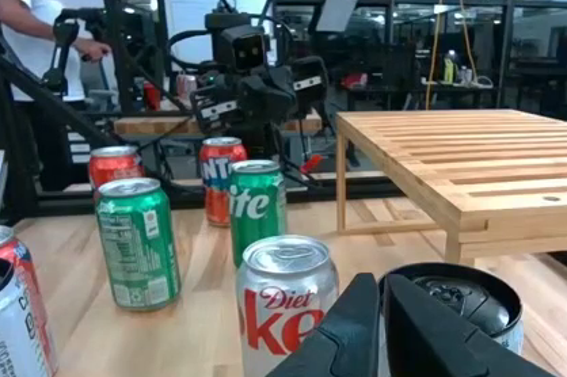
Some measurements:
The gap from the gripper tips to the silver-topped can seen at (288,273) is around 6.0 inches.
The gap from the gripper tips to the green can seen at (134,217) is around 14.0 inches.
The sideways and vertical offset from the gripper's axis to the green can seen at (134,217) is 8.0 inches to the left and 3.2 inches down.
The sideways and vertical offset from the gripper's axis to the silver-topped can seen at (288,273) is 1.8 inches to the left and 2.4 inches down.
